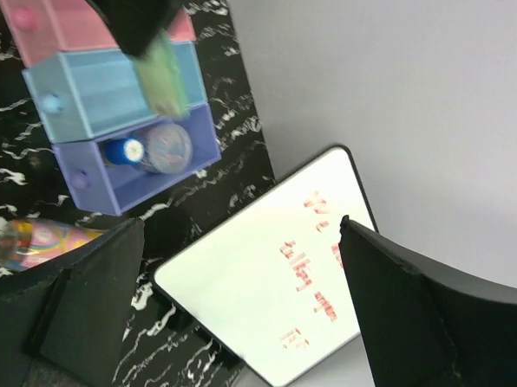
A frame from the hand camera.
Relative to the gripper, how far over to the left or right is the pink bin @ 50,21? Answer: Left: 155 mm
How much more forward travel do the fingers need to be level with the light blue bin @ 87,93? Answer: 234 mm
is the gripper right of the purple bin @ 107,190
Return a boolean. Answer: True
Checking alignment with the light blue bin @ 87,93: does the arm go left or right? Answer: Left
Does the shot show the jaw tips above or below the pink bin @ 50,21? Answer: Below
